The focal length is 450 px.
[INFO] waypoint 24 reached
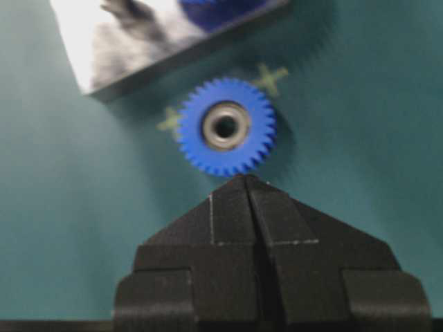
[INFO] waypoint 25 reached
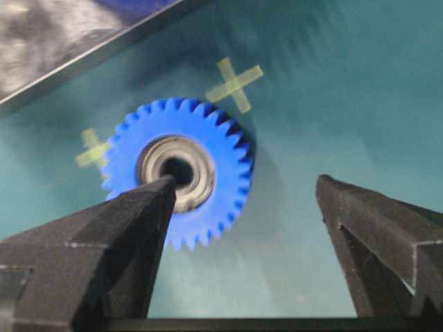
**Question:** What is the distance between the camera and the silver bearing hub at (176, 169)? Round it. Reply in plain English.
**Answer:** About 19 centimeters from the camera.

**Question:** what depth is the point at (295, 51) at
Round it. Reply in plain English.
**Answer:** It's about 18 centimeters away.

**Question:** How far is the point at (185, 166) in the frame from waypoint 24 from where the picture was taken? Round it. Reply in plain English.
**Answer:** I'd estimate 30 centimeters.

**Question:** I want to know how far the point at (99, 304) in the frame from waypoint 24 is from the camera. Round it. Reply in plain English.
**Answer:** Estimated at 30 centimeters.

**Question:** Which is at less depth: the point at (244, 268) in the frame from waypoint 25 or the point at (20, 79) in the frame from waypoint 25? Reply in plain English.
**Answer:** The point at (20, 79) in the frame from waypoint 25 is nearer the lens.

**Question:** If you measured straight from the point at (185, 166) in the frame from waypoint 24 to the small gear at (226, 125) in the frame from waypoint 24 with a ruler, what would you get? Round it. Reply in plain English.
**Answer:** I'd say 4 centimeters.

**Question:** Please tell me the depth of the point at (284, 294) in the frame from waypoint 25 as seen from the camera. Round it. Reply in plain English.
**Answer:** Estimated at 21 centimeters.

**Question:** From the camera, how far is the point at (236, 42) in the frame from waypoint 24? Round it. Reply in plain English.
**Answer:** It's about 30 centimeters away.

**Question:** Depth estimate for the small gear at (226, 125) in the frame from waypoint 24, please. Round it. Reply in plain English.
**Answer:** It's roughly 29 centimeters from the lens.

